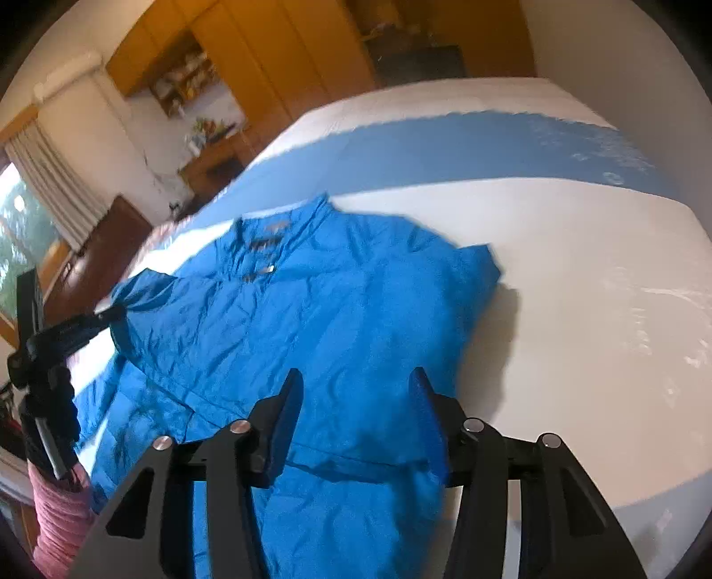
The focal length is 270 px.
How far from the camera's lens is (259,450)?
0.067 meters

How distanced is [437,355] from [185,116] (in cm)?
350.8

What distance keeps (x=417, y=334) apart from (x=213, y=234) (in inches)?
18.02

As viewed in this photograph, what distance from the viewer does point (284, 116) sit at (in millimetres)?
1748

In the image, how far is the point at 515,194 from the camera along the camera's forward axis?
0.257 m

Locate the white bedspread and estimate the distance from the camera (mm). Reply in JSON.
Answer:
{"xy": [579, 276], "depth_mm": 176}

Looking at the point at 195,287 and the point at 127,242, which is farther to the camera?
the point at 127,242

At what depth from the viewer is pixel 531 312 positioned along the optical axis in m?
0.179

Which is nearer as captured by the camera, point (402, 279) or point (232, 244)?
point (402, 279)

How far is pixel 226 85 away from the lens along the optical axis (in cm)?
149.5

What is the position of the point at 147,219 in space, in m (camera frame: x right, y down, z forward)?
(-1.963, -0.782, 1.933)

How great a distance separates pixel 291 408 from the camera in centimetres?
9.5

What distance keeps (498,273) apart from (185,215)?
2757mm

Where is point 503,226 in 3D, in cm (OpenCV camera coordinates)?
(14.7, -7.6, 23.7)

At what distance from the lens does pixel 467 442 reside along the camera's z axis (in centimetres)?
7.0

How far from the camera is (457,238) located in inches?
9.72

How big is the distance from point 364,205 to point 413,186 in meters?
0.068

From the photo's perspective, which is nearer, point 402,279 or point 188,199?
point 402,279
